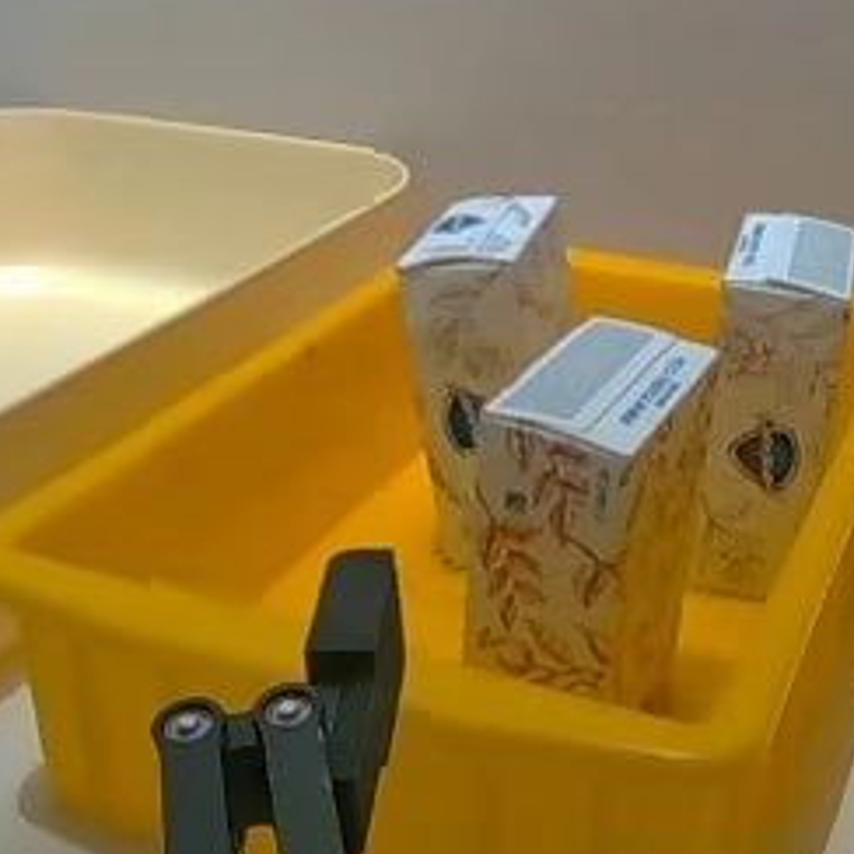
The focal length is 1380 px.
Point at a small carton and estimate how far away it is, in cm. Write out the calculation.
Position in the image: (789, 285)
Edge pixels: (756, 592), (796, 220)
Span in the image = √((796 − 756)² + (592 − 220)²) = 374 px
Physical span ≈ 10.8 cm
Distance = focal length × physical span / span in the image = 1380 × 10.8 / 374 = 39.9 cm
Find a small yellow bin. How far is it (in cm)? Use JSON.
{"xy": [572, 792], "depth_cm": 25.0}
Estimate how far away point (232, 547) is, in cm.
38.2
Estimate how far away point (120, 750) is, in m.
0.296
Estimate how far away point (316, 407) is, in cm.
41.4
